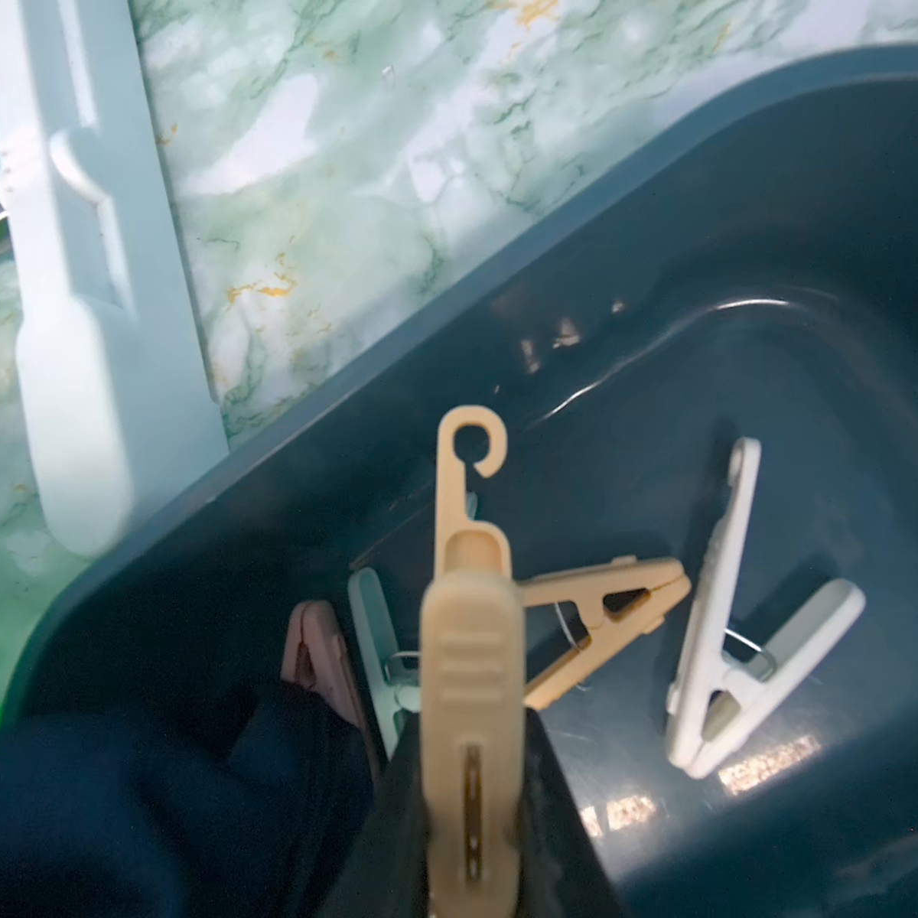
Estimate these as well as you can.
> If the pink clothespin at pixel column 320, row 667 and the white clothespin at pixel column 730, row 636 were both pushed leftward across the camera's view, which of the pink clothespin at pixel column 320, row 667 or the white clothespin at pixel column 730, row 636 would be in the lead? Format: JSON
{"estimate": "the pink clothespin"}
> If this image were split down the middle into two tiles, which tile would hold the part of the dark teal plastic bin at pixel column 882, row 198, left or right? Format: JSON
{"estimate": "right"}
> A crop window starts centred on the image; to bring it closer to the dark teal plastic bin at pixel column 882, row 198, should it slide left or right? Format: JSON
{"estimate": "right"}
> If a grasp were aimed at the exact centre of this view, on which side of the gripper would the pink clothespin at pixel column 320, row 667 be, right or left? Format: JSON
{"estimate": "left"}
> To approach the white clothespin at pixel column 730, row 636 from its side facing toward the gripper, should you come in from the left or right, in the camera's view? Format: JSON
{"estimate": "left"}
